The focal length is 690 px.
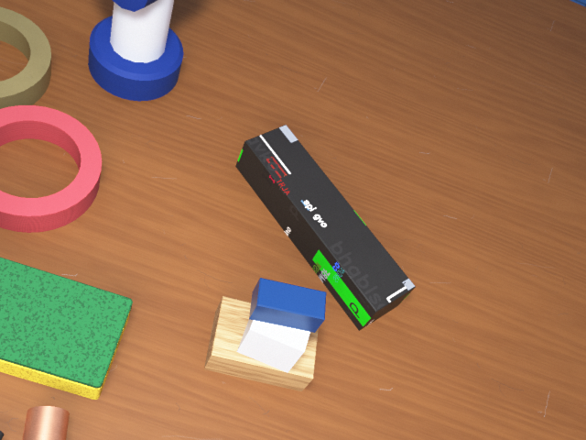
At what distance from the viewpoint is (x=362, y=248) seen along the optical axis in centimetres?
57.3

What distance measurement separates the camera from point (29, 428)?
17.33 inches

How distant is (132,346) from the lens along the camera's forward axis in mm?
512

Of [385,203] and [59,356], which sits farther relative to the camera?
[385,203]

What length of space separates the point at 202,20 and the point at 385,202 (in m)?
0.27

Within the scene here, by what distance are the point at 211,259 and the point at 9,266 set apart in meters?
0.16

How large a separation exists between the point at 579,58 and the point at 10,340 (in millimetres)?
748

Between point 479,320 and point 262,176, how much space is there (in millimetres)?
230

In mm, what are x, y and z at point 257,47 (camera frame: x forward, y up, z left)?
(723, 180, 37)

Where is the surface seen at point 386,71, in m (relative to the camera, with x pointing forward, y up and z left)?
(0.761, 0.161, -0.102)

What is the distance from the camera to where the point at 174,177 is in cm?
60.4

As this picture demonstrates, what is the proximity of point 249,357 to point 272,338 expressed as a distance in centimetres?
4.1

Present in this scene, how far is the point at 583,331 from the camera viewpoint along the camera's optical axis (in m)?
0.65

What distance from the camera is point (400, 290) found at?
0.56 metres

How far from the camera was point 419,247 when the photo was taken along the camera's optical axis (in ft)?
2.11

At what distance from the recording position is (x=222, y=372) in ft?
1.70

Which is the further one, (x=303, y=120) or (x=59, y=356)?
(x=303, y=120)

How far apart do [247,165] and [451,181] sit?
218 mm

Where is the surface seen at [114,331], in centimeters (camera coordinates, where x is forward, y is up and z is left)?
(48.2, -7.8, 12.4)

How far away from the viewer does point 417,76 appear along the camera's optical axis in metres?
0.77
